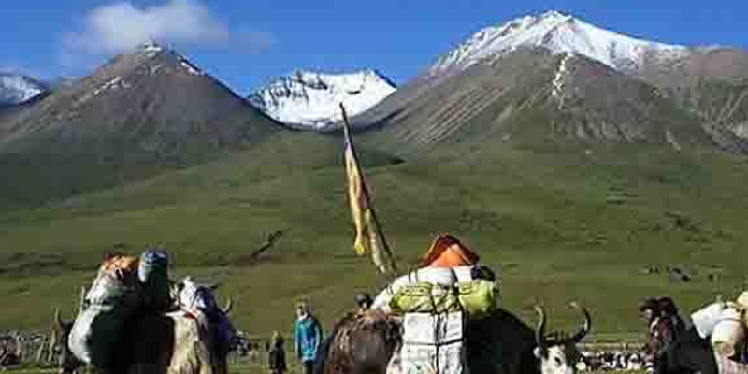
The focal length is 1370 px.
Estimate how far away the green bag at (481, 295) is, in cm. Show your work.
Opposite edges: (457, 297), (499, 297)
Physical size ≈ 25.7 cm
Apparent size = 499 - 457 = 42 px
Depth = focal length · physical size / apparent size = 1370 · 25.7 / 42 = 838.3 cm
